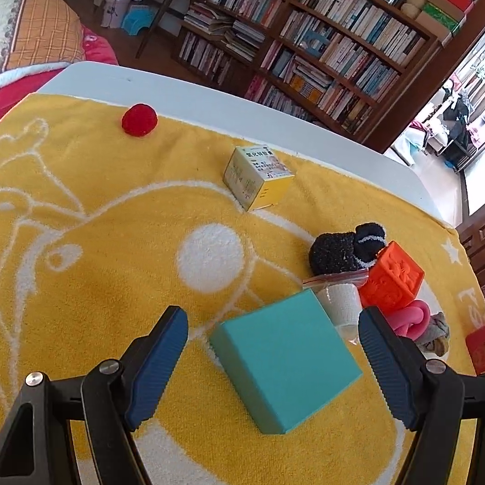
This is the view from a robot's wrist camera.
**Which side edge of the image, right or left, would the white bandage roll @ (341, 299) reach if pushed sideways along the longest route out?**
left

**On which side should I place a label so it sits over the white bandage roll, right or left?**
right

